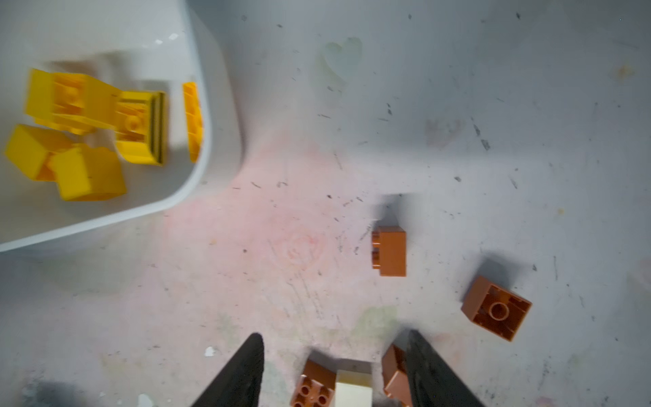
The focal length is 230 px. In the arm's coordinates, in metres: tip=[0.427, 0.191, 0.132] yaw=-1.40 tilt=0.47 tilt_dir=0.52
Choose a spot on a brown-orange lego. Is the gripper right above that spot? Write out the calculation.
Brown-orange lego: pixel (493, 307)
Going straight down, the gripper lands at: (349, 268)
Error right in the picture ≈ 0.112 m
Error up in the picture ≈ -0.020 m
Picture right, in the arm's axes = (cos(yaw), sin(yaw)) = (cos(-1.40), sin(-1.40)) = (0.170, -0.985)
Picture up, in the arm's axes = (-sin(yaw), cos(yaw)) = (0.985, 0.170)
Move = error right × picture right + error up × picture up = 0.112 × (0.170, -0.985) + (-0.020) × (0.985, 0.170) = (-0.001, -0.114) m
New position = tip + move = (0.427, 0.191) + (-0.001, -0.114) = (0.426, 0.077) m
Distance to move = √((-0.001)² + (-0.114)²) = 0.114 m
Lined up (within 0.02 m)? 0.114 ≥ 0.02, so no
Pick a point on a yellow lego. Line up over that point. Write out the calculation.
Yellow lego: pixel (86, 168)
Going straight down, the gripper lands at: (349, 268)
Error right in the picture ≈ -0.226 m
Error up in the picture ≈ 0.085 m
Picture right, in the arm's axes = (cos(yaw), sin(yaw)) = (cos(-1.40), sin(-1.40)) = (0.170, -0.985)
Picture up, in the arm's axes = (-sin(yaw), cos(yaw)) = (0.985, 0.170)
Move = error right × picture right + error up × picture up = -0.226 × (0.170, -0.985) + 0.085 × (0.985, 0.170) = (0.045, 0.237) m
New position = tip + move = (0.427, 0.191) + (0.045, 0.237) = (0.472, 0.428) m
Distance to move = √(0.045² + 0.237²) = 0.241 m
Lined up already (within 0.02 m)? 0.241 ≥ 0.02, so no
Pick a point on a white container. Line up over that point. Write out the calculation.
White container: pixel (139, 44)
Going straight down, the gripper lands at: (349, 268)
Error right in the picture ≈ -0.192 m
Error up in the picture ≈ 0.192 m
Picture right, in the arm's axes = (cos(yaw), sin(yaw)) = (cos(-1.40), sin(-1.40)) = (0.170, -0.985)
Picture up, in the arm's axes = (-sin(yaw), cos(yaw)) = (0.985, 0.170)
Move = error right × picture right + error up × picture up = -0.192 × (0.170, -0.985) + 0.192 × (0.985, 0.170) = (0.156, 0.222) m
New position = tip + move = (0.427, 0.191) + (0.156, 0.222) = (0.583, 0.413) m
Distance to move = √(0.156² + 0.222²) = 0.271 m
Lined up already (within 0.02 m)? 0.271 ≥ 0.02, so no
